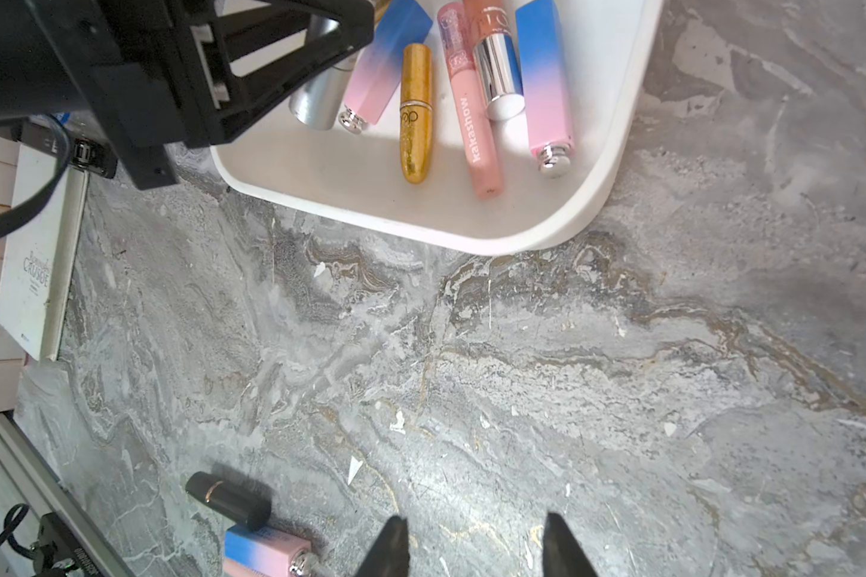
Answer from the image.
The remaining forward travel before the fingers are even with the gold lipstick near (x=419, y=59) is 20.5 cm.
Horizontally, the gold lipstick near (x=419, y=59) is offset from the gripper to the left.
